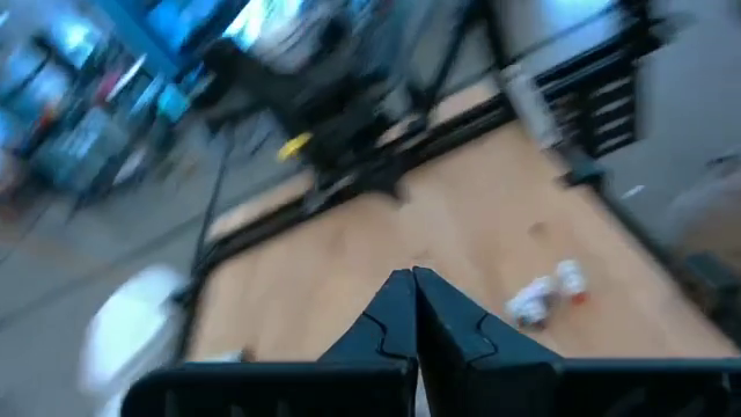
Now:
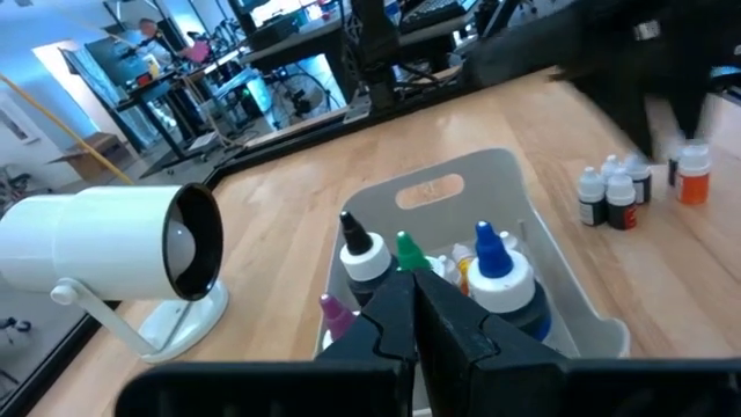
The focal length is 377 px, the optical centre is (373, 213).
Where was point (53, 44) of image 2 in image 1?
out of view
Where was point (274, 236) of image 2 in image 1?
[287, 339]
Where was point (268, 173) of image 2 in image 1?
[252, 260]
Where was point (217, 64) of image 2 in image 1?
[127, 78]
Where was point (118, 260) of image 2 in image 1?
out of view
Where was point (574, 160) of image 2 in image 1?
[502, 256]
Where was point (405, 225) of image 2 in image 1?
hidden
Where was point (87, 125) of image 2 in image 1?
out of view
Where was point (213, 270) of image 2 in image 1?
hidden
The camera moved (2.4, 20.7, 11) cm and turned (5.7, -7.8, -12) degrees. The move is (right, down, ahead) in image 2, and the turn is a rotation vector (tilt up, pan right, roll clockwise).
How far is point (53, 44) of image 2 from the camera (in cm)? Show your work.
Same point in image 1: out of view, so can't triangulate
Depth ≈ 374.4 cm
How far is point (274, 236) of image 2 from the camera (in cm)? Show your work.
Same point in image 1: (287, 339)
Lens distortion: small
Corrected for the turn = (287, 339) rotated by (-5.7, 7.8, 12) degrees = (309, 362)
Parallax in y = 362 - 236 = 126 px
Pixels from centre = 362 - 213 = 149 px
Depth = (focal length * move down - pixels from centre * move ahead) / parallax = (377 * 20.7 - 149 * 11) / 126 = (7803.9 - 1639) / 126 = 6164.9 / 126 = 48.9 cm
